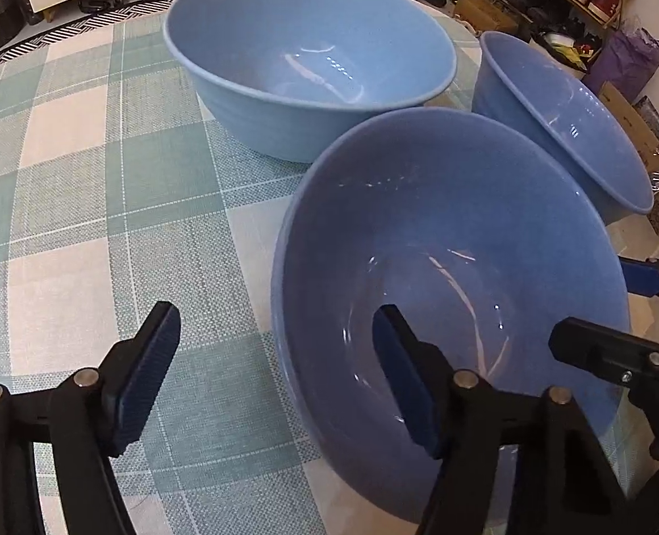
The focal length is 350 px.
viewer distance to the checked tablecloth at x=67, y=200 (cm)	21.6
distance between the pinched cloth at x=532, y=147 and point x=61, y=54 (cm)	not in frame
